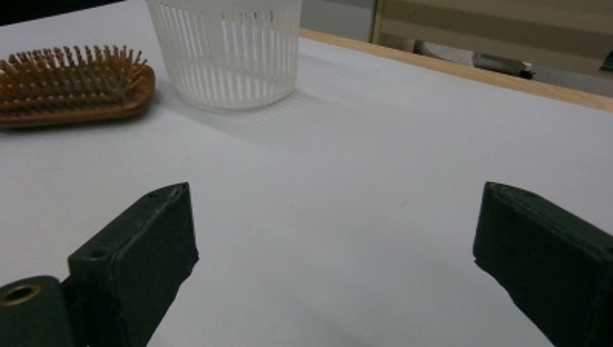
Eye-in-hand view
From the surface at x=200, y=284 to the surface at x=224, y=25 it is 17.9 cm.
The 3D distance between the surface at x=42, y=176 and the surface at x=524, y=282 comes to 27.1 cm.
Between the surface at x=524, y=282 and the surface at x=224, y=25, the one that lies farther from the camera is the surface at x=224, y=25.
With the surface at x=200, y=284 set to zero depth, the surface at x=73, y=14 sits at 35.9 cm.
